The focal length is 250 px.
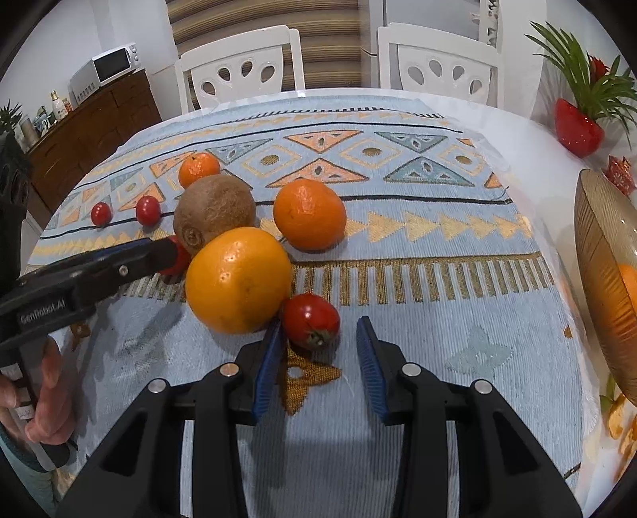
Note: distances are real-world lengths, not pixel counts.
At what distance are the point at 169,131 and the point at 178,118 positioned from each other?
0.142 meters

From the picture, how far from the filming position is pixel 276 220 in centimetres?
14.2

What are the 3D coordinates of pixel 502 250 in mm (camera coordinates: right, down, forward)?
(134, -9, 142)

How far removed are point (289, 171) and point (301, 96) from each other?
0.944ft

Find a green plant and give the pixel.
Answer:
(577, 127)

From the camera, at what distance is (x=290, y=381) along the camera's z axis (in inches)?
4.42

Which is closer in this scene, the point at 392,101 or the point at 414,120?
the point at 414,120

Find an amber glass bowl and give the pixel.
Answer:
(605, 287)

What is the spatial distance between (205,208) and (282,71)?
1.997ft

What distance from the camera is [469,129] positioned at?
25.2 cm

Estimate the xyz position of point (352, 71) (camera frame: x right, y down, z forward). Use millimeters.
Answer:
(220, -1248, 1237)

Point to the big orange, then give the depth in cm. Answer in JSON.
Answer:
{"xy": [238, 279], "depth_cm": 9.6}

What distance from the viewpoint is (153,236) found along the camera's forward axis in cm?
18.3

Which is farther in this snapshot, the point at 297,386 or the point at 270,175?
the point at 270,175

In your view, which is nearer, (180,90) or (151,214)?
(151,214)

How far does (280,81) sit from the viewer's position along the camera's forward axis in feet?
1.687

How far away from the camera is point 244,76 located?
0.510 metres

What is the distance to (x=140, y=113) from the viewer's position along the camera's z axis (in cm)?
109.7

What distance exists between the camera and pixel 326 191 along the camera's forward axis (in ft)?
0.454

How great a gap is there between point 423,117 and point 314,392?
0.330m
